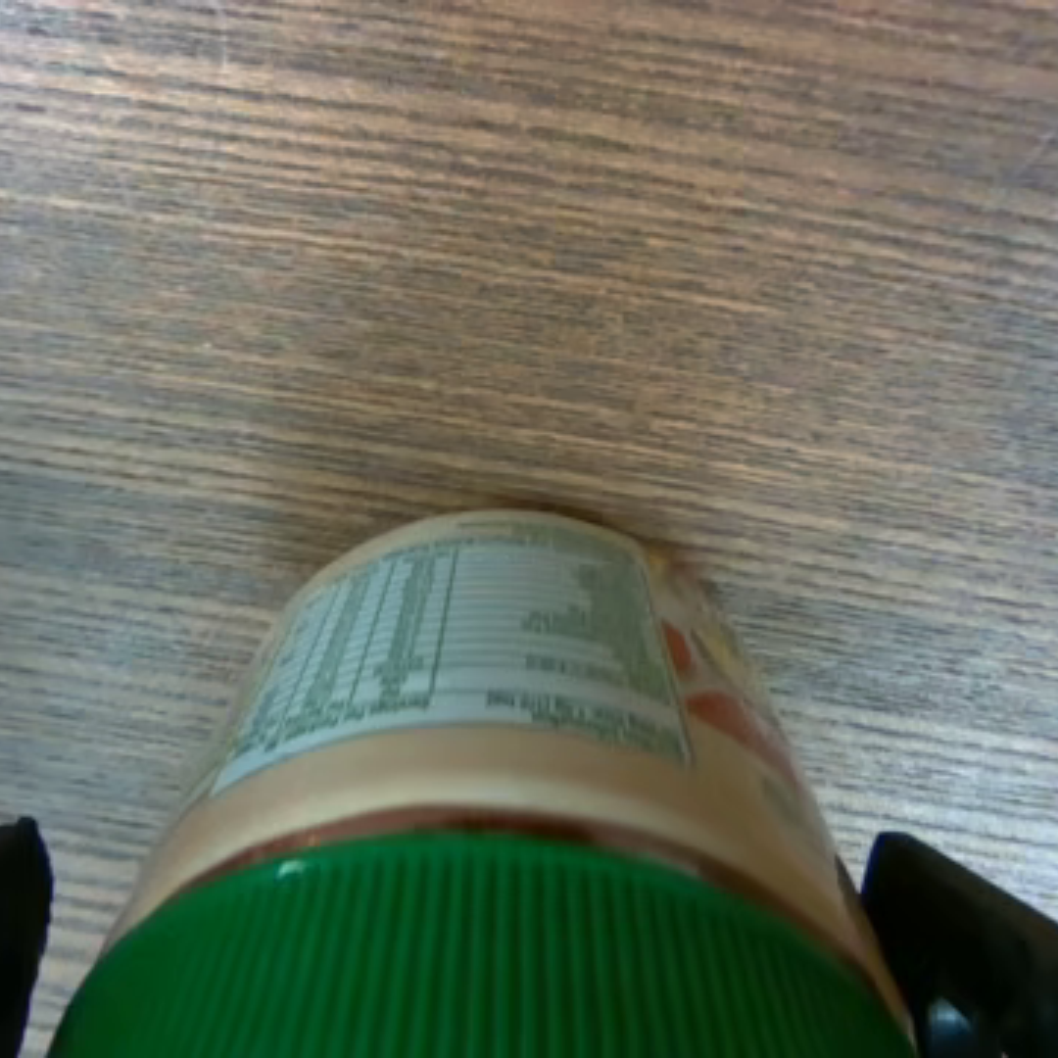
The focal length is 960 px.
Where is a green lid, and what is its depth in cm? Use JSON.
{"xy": [498, 944], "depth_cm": 5.6}
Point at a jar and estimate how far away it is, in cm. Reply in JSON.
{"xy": [492, 862], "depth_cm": 6.0}
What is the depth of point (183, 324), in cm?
11.2
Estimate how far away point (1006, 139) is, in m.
0.098
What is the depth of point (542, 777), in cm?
6.5
